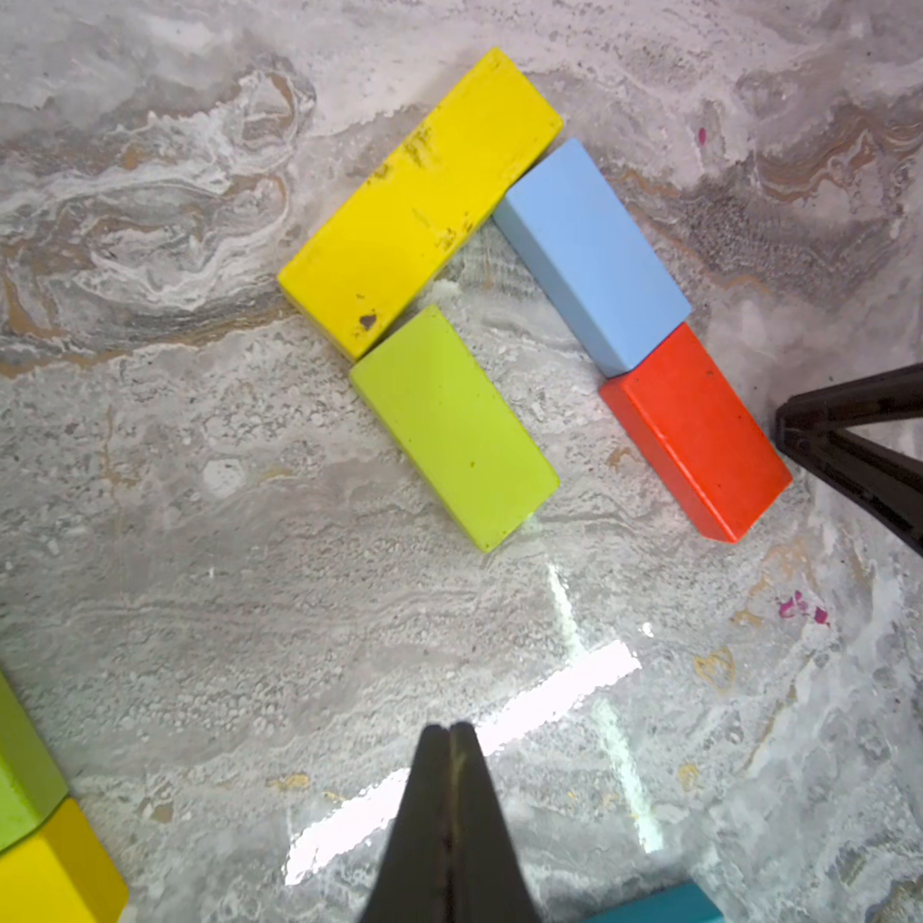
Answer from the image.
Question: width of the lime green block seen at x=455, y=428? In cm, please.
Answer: About 3.0 cm.

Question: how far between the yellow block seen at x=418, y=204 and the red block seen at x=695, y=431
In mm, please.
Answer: Looks like 102 mm.

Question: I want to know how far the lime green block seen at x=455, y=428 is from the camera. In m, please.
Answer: Approximately 0.142 m.

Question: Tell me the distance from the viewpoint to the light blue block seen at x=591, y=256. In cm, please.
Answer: Around 15.1 cm.

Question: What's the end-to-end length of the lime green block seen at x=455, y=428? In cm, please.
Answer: It's 6.0 cm long.

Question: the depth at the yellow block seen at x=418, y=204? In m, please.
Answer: Roughly 0.141 m from the viewpoint.

